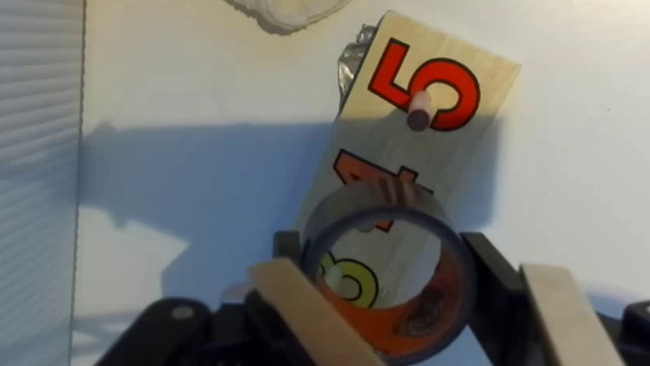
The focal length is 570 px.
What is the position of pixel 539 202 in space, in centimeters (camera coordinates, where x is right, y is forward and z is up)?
(8.5, 23.7, -0.8)

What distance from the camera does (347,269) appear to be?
0.248m

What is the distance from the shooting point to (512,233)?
243 mm

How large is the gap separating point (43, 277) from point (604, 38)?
10.12 inches

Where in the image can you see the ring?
(426, 313)

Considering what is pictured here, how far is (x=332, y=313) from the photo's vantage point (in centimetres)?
10.9

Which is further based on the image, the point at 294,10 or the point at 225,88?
the point at 225,88

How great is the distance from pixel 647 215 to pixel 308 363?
18.7 centimetres

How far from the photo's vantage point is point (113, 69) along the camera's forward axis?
26.0 centimetres

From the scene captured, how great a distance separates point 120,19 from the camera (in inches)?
9.97

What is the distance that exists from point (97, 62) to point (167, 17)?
4.2 cm

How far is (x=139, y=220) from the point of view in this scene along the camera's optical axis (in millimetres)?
277

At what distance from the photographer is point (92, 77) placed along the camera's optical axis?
0.263 m

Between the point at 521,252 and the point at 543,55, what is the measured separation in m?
0.079

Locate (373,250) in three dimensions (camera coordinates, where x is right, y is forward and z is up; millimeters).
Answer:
(20, 245, -28)

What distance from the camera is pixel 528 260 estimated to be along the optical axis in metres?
0.244

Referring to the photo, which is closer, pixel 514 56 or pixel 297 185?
pixel 514 56

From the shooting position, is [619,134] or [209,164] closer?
[619,134]
